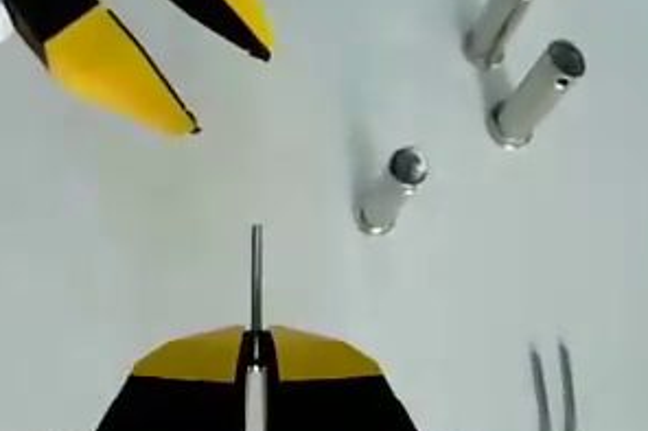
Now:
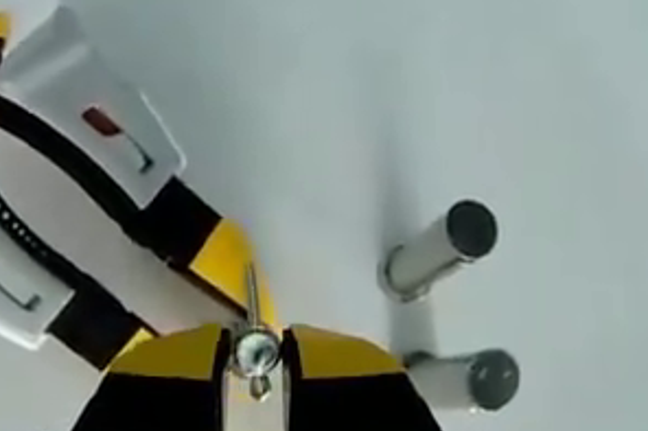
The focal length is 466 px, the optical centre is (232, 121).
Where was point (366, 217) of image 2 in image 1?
[444, 14]
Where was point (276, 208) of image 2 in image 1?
[378, 10]
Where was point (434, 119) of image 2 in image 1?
out of view
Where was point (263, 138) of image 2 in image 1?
out of view
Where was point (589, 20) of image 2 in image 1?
out of view
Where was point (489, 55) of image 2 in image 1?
out of view
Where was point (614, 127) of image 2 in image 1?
out of view
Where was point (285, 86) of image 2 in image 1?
out of view
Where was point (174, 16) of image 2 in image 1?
out of view
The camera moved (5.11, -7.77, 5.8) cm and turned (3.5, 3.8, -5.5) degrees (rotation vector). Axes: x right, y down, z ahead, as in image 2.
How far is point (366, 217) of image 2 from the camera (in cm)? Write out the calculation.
Same point in image 1: (444, 14)
Lens distortion: too large to triangulate
Depth ≈ 19.6 cm
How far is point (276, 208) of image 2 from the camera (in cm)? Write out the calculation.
Same point in image 1: (378, 10)
Lens distortion: too large to triangulate
Depth ≈ 19.8 cm
